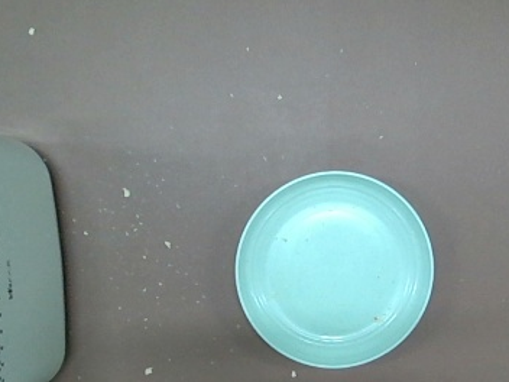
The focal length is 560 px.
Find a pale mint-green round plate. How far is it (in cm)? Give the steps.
Location: (336, 258)
Edge pixels: (246, 314), (423, 225)
Size in the image = √((423 - 246)² + (314 - 225)²) = 198 px
Real size ≈ 19.9 cm
Distance from the camera = focal length · real size / size in the image = 560 · 19.9 / 198 = 56.3 cm
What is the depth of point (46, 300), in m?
0.518
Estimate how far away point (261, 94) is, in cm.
56.1
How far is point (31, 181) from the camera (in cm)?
50.3
